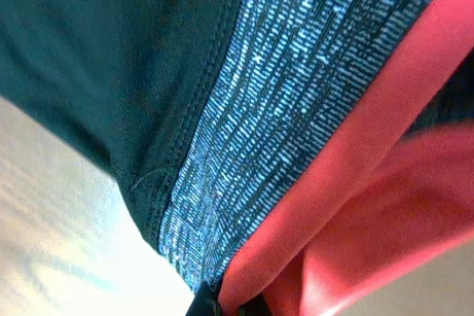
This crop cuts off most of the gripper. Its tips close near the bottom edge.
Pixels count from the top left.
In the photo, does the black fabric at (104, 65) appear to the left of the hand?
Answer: yes
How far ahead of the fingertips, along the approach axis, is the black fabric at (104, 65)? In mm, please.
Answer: 88 millimeters
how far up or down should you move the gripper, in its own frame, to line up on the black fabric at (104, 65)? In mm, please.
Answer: up: 57 millimeters
